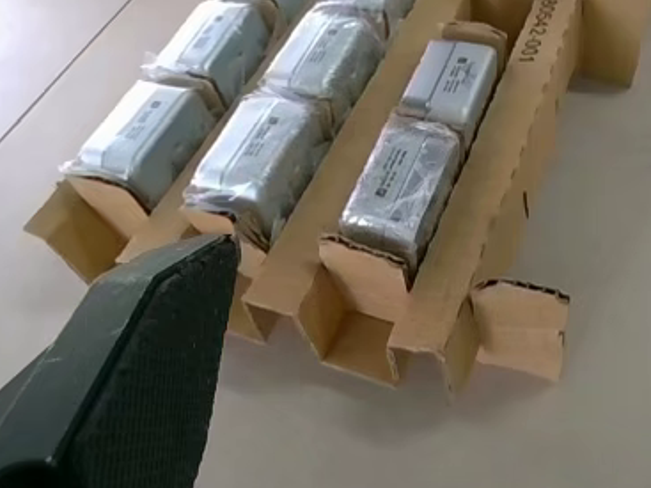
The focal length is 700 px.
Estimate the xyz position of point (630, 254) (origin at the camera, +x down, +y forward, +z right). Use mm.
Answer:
(4, 211, 96)

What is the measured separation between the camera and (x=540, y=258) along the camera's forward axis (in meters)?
0.217

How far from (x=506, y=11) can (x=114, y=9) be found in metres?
0.188

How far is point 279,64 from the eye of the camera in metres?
0.230

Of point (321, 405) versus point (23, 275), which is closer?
point (321, 405)

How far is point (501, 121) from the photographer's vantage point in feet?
0.694

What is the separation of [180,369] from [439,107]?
0.147m

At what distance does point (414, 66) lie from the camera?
0.767 feet

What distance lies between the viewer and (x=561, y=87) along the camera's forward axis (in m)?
0.240

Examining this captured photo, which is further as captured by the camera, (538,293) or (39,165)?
(39,165)

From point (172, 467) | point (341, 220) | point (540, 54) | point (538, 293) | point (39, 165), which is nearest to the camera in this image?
point (172, 467)

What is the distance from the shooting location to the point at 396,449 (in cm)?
18.8

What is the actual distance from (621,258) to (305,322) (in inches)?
3.93

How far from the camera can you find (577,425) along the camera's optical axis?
0.182 metres

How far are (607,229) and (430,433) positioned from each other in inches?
3.50

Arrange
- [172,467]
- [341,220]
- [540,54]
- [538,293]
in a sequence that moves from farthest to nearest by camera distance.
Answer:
[540,54] > [341,220] > [538,293] > [172,467]

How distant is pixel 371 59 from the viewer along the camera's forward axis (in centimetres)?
23.7

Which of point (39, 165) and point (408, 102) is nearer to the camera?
point (408, 102)

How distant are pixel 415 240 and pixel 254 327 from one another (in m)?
0.060

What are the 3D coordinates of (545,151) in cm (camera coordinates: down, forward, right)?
(-3.1, 23.2, 7.5)

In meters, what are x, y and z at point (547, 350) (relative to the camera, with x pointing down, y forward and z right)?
(0.029, 0.186, 0.060)

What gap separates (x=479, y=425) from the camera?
0.188m
